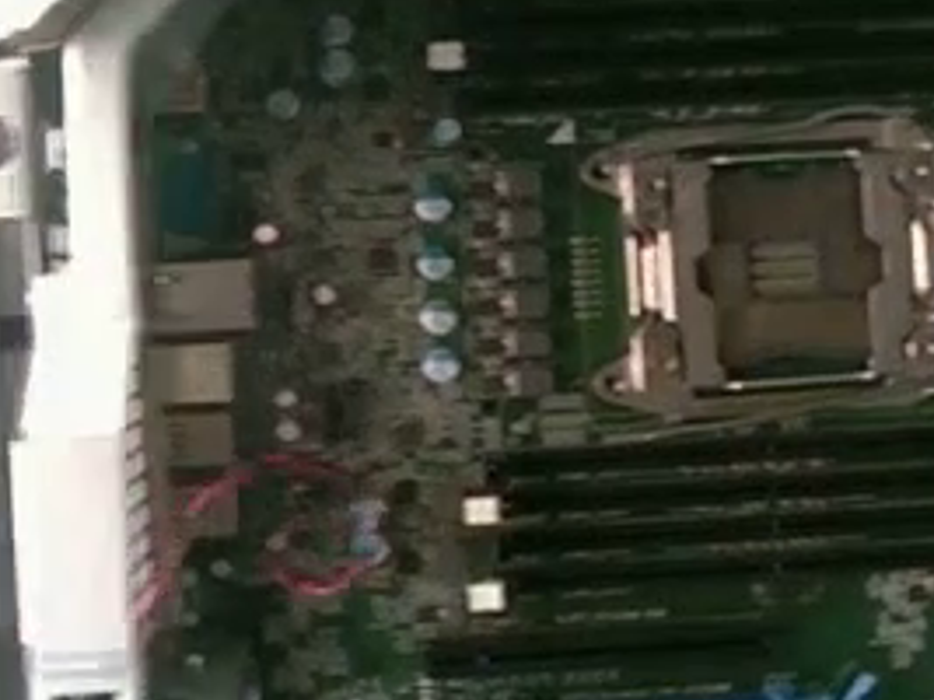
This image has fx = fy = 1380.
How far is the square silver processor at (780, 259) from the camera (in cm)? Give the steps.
Actual span ≈ 7.3 cm
Edge pixels: (774, 128), (788, 407)
Apparent span = sqrt((788 - 774)^2 + (407 - 128)^2) = 279 px
Distance = focal length * actual span / apparent span = 1380 * 7.3 / 279 = 36.1 cm
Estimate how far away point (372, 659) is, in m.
0.359
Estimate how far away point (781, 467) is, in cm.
36.0
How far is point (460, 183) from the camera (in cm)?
36.1
